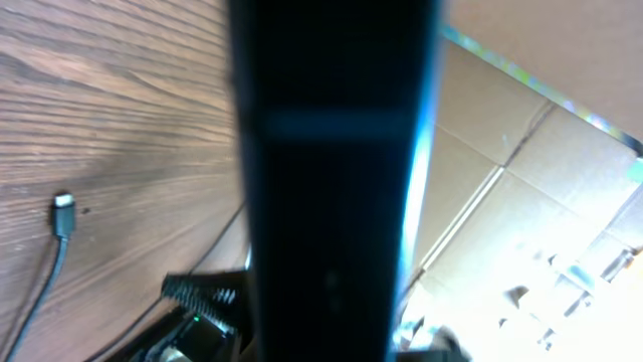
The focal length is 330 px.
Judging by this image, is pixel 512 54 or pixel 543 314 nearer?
pixel 512 54

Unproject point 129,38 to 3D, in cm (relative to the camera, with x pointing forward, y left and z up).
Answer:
(17.1, 10.2, 7.6)

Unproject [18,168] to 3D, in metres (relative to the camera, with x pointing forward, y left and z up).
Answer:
(0.160, 0.150, 0.007)

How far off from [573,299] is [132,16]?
119.9 centimetres

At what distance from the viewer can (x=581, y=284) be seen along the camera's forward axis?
0.922 m

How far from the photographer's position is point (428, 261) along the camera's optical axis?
997 mm

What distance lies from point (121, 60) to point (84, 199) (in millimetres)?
97

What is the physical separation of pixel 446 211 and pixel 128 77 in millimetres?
930

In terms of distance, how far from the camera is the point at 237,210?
513mm

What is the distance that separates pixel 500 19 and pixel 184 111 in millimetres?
728

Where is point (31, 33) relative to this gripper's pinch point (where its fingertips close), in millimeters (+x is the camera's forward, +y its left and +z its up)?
(37, 117, 94)

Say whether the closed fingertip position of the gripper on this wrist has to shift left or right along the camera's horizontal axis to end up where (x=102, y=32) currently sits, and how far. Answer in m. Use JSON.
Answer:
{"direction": "left", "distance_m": 0.105}

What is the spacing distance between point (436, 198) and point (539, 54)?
439mm

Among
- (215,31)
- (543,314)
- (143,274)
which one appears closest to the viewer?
(215,31)

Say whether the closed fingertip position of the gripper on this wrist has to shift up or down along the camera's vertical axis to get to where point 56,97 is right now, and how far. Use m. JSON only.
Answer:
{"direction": "up", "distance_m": 0.074}

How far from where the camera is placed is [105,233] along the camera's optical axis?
9.89 inches

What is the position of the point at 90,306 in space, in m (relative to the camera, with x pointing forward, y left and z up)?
(0.296, 0.212, -0.114)

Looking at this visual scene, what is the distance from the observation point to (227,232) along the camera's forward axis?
0.534 metres

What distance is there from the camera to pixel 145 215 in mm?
287

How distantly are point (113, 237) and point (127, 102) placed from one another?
0.415 feet

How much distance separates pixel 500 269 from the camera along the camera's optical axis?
37.74 inches

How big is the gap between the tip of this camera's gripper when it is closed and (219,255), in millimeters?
521

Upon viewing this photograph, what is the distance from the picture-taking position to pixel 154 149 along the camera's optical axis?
24.4cm

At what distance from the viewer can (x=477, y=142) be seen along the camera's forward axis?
0.929 meters

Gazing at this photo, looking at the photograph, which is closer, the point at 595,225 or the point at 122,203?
the point at 122,203

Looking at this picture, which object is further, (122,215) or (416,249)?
(416,249)

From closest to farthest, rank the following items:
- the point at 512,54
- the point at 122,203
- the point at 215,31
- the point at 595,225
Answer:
1. the point at 215,31
2. the point at 122,203
3. the point at 512,54
4. the point at 595,225
